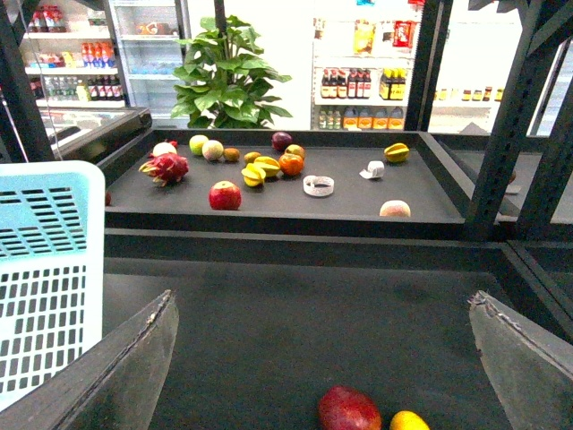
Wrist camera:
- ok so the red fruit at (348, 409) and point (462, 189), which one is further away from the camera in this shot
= point (462, 189)
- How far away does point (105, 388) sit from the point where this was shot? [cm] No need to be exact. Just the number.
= 7
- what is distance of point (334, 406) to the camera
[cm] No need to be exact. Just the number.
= 49
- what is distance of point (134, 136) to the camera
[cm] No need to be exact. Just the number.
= 139
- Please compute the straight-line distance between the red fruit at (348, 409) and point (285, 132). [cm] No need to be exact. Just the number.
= 118
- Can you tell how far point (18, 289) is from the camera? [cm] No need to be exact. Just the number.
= 47
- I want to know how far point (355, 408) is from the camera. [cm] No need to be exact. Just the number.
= 48
